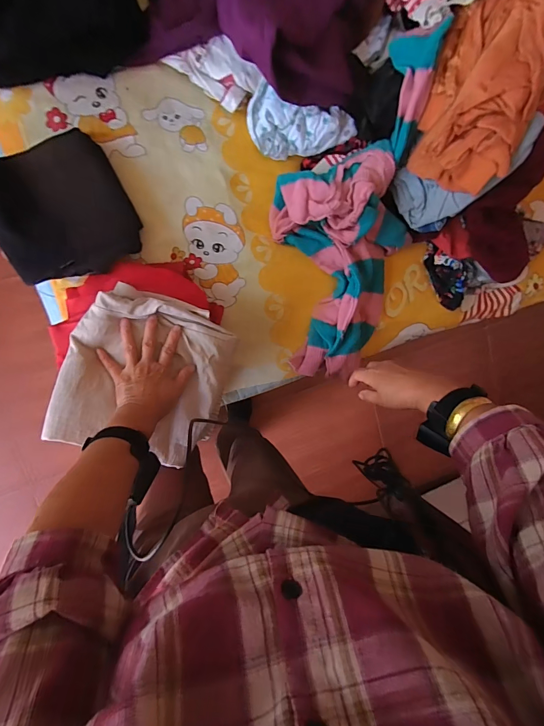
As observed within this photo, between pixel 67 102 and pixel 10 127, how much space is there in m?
0.100

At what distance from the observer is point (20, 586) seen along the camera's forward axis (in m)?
0.234

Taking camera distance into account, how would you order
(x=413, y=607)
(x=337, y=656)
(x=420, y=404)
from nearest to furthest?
(x=337, y=656) → (x=413, y=607) → (x=420, y=404)

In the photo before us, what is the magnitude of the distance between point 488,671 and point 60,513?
13.33 inches

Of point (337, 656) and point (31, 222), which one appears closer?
point (337, 656)

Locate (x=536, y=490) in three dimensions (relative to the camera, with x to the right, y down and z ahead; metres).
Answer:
(0.221, 0.106, 0.301)

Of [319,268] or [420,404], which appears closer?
[420,404]

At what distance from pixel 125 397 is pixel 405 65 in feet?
2.289

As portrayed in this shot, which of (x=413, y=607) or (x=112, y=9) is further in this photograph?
(x=112, y=9)

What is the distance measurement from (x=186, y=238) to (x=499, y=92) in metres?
0.546

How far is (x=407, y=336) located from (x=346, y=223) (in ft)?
1.081

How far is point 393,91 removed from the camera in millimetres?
629

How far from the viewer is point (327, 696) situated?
0.177m

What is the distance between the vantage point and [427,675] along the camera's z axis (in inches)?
6.75

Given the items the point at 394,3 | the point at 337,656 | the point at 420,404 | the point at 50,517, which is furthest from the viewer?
the point at 394,3

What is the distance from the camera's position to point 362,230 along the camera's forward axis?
2.304ft

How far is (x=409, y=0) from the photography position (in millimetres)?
596

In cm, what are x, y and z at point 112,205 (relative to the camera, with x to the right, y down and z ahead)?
(-26.7, -26.4, 60.6)

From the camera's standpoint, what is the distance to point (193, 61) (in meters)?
0.624

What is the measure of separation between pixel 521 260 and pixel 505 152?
25.5 centimetres

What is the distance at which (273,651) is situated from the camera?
0.200m

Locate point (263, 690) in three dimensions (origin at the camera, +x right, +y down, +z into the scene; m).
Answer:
(-0.004, 0.170, 0.187)

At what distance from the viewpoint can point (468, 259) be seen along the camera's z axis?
0.812 m
